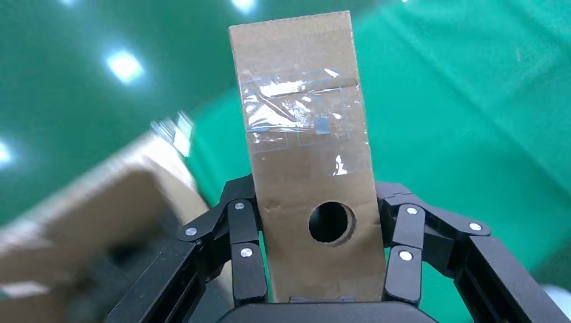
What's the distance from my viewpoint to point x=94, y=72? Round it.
Roughly 57 cm from the viewpoint.

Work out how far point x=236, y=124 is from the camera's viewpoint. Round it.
Point x=236, y=124 sits about 56 cm away.

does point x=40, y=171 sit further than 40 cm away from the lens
yes

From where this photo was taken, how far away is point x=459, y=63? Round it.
I'd say 60 cm.

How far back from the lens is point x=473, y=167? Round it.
It's about 54 cm away.

